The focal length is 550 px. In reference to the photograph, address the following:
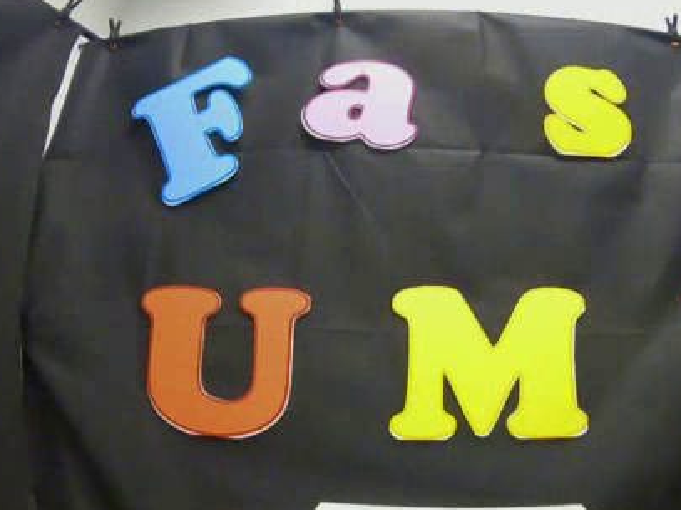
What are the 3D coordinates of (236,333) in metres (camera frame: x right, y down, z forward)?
(-0.179, 0.149, 0.892)

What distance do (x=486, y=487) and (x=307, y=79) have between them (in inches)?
36.76

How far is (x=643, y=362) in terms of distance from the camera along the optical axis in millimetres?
805

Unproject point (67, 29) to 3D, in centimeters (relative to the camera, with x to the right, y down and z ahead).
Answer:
(-64.2, -61.5, 103.3)

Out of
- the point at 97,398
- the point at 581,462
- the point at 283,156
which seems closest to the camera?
the point at 581,462

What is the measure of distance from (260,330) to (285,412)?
0.532ft

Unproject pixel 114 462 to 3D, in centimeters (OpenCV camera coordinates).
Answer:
(-41.3, 40.0, 82.5)

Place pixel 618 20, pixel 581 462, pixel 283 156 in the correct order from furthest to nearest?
pixel 618 20 → pixel 283 156 → pixel 581 462

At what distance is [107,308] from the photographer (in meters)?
0.911

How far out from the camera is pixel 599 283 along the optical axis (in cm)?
87.1

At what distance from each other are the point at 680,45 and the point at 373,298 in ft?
3.264

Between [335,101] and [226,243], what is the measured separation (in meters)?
0.376

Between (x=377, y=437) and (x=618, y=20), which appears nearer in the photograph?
(x=377, y=437)

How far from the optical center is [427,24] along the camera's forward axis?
41.44 inches

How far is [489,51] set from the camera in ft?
3.355

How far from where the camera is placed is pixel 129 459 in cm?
82.9

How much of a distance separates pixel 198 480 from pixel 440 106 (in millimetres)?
900

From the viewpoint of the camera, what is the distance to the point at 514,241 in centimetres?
90.5

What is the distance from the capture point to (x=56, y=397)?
2.790 feet

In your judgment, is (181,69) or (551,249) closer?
(551,249)

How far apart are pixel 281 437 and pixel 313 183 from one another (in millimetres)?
508

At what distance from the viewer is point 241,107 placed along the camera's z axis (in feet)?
3.382

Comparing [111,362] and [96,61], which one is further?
[96,61]
